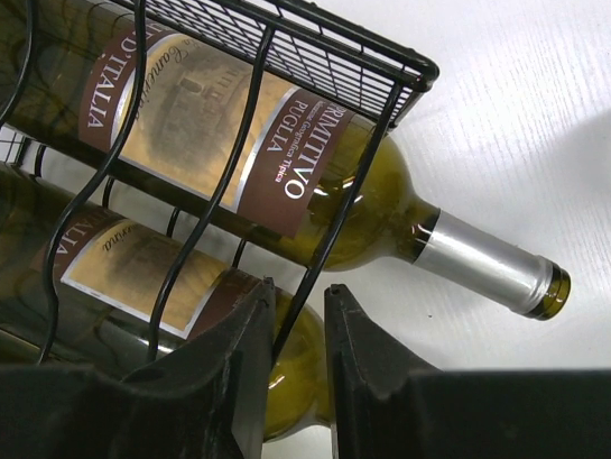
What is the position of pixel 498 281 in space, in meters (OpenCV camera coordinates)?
(0.085, 0.023, 0.188)

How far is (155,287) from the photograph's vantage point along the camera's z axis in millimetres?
193

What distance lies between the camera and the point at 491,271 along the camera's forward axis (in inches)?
7.42

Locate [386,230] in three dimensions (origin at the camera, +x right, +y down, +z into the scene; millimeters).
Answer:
(34, 0, 186)

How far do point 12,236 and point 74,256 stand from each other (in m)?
0.030

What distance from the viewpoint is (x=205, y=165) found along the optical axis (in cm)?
18.0

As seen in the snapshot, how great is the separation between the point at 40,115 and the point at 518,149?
9.51 inches

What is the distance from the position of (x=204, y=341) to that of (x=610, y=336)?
0.256m

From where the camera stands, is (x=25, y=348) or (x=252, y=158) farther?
(x=25, y=348)

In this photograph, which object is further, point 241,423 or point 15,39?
point 15,39

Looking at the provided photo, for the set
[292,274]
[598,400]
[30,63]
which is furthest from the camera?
[292,274]

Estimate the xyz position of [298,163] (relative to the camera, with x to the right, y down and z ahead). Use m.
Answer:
(-0.003, -0.026, 0.174)

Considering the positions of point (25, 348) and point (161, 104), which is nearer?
point (161, 104)

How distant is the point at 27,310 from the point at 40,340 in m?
0.015

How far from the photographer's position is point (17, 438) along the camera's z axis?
0.033 meters

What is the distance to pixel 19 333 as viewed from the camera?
0.203 meters

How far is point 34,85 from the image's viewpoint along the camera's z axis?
191 mm

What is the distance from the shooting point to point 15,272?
0.649ft

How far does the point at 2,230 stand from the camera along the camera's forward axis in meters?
0.199

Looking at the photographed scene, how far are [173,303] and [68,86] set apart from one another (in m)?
0.101

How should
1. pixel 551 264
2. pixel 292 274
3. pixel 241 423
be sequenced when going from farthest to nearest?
1. pixel 292 274
2. pixel 551 264
3. pixel 241 423

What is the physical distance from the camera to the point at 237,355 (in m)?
0.092

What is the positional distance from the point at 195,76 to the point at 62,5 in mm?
68
